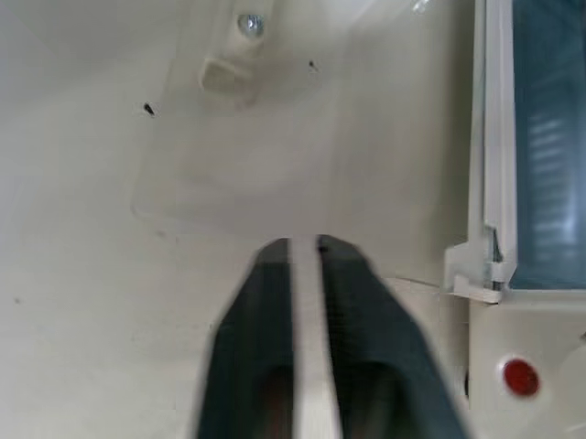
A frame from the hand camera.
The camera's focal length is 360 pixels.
Give the depth of the spot at pixel (x=503, y=89) relative to the camera. I need it in cm. Digits only.
=> 16.6
quick check: the spot at pixel (x=500, y=26) or the spot at pixel (x=518, y=400) closer to cam?
=> spot at pixel (x=518, y=400)
Please estimate how far the spot at pixel (x=488, y=388) lies from the spot at pixel (x=483, y=177). I need it in cm. Digits only.
=> 9.2
I want to know how far the spot at pixel (x=488, y=388) is from the camera. I need it in cm. Digits only.
=> 15.6
For this image, determine the depth of the spot at pixel (x=91, y=347). I need it in cm. Digits only.
=> 11.3
Tell me the distance from the viewpoint to the spot at pixel (x=423, y=286). I need it in cm. Digits only.
=> 17.3
